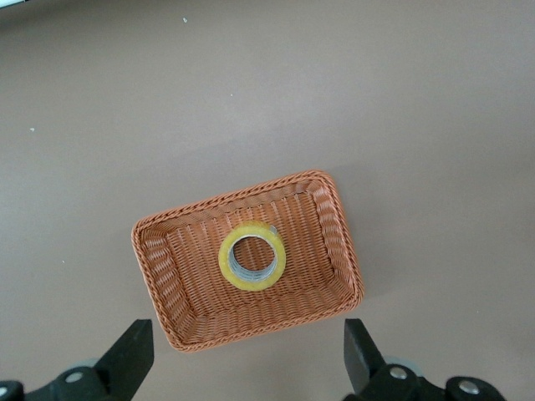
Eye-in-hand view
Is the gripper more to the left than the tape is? no
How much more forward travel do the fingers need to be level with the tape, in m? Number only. 0.370
